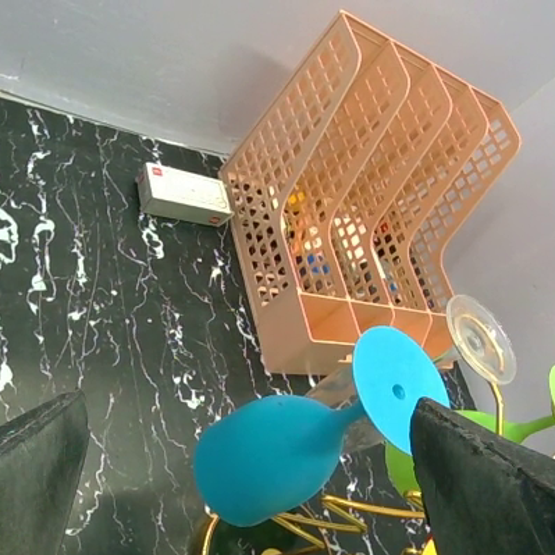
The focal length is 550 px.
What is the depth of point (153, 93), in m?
0.711
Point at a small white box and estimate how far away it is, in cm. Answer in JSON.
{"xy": [171, 194], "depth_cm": 66.3}
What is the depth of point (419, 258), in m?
0.875
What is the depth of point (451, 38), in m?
0.751
